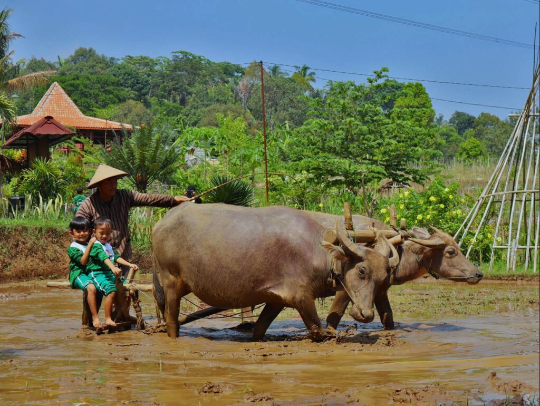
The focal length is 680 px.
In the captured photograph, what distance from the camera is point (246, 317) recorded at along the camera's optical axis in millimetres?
7594

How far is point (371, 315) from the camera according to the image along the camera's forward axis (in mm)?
6266

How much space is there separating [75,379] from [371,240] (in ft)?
10.3

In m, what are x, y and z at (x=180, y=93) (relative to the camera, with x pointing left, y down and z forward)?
(9.86, -12.13, 74.50)

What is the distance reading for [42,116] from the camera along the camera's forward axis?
3744 cm

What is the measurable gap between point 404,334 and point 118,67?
75.2 metres

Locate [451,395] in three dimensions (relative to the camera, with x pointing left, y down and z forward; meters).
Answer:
(-1.25, 1.33, 4.68)

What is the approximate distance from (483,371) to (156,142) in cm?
1323

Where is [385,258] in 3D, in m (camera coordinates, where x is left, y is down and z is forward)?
(-1.11, 0.53, 6.53)

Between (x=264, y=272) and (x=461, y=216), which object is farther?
(x=461, y=216)

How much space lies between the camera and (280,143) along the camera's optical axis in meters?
24.4

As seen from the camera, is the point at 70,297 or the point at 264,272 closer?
the point at 264,272

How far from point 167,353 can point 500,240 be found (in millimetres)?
9002

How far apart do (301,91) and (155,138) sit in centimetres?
3821

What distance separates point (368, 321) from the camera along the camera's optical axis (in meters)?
6.30

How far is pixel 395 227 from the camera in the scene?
7.51 meters

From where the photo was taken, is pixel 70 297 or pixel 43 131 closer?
pixel 70 297

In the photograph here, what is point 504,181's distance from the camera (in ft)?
49.6

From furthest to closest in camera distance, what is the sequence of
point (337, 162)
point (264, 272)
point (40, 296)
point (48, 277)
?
point (337, 162), point (48, 277), point (40, 296), point (264, 272)

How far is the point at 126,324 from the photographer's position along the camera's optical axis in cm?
752

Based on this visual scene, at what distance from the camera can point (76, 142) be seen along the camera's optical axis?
37.7m

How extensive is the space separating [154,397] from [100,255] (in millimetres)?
2541

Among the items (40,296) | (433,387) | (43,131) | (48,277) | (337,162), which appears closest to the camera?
(433,387)
